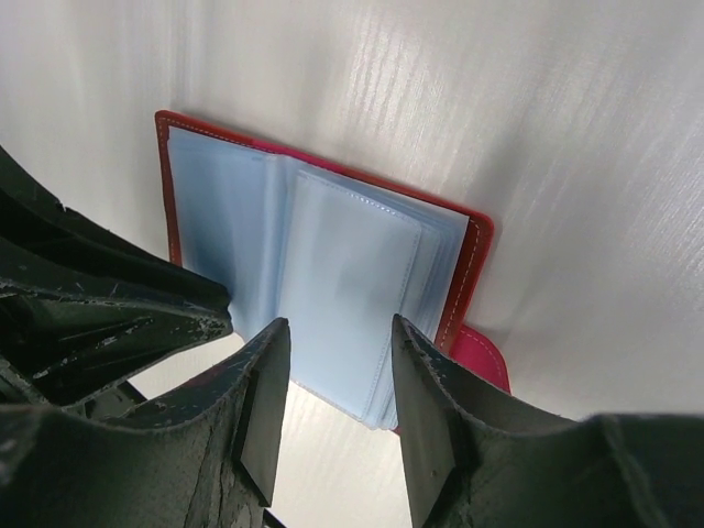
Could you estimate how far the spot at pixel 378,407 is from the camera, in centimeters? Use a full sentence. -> Along the camera's viewing axis, the spot at pixel 378,407 is 18.1 cm out.
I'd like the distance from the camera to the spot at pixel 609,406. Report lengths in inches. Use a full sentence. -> From where the picture was taken, the spot at pixel 609,406 is about 5.3 in away.
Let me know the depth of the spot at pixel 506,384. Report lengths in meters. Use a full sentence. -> Relative to the camera, the spot at pixel 506,384 sits at a depth of 0.152 m.
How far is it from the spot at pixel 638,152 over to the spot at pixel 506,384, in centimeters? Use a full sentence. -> The estimated distance from the spot at pixel 506,384 to the spot at pixel 638,152 is 8.5 cm.
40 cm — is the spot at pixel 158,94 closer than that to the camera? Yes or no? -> Yes.
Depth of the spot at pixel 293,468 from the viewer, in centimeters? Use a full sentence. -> The range from the camera to the spot at pixel 293,468 is 24.7 cm.
